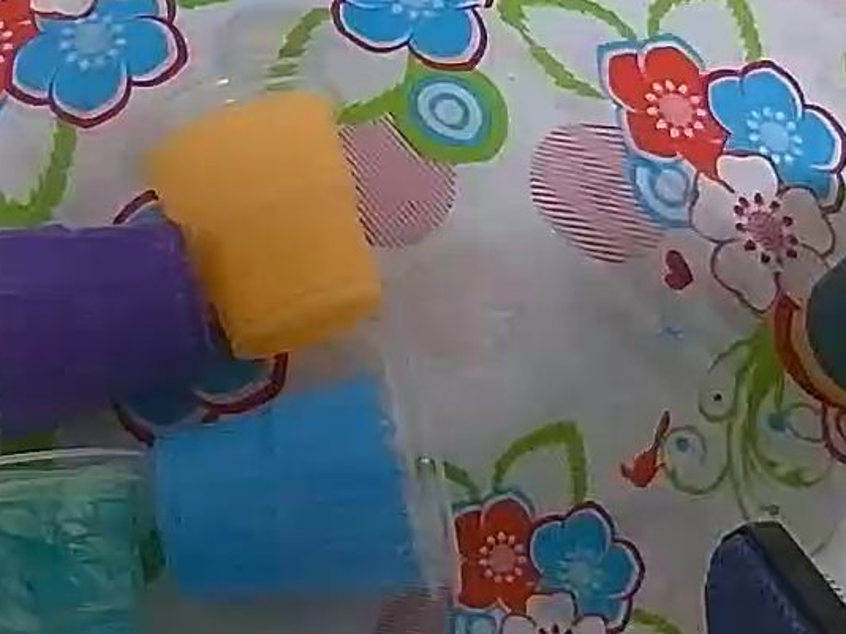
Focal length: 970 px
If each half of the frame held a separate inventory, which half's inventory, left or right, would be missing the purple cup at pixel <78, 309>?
right

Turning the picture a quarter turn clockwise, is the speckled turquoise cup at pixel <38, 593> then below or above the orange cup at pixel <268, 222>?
above

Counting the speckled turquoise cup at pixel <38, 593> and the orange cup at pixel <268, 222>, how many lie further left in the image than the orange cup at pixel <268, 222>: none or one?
one

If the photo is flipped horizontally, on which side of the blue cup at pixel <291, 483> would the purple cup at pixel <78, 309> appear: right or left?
right

